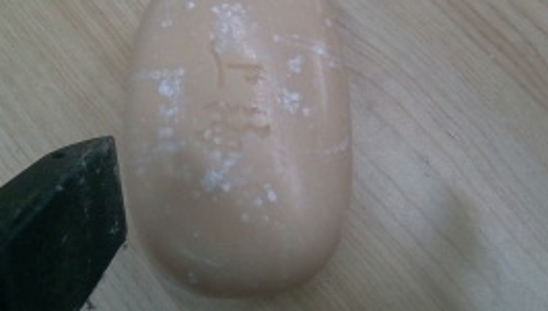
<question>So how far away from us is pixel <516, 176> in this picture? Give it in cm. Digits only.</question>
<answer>12</answer>
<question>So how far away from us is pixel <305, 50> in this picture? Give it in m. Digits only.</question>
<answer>0.11</answer>
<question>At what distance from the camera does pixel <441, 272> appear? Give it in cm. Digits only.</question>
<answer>12</answer>
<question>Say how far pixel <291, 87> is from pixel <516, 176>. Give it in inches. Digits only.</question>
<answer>3</answer>
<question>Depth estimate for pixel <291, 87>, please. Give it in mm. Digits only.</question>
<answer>107</answer>
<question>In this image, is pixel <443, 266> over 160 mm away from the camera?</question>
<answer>No.</answer>
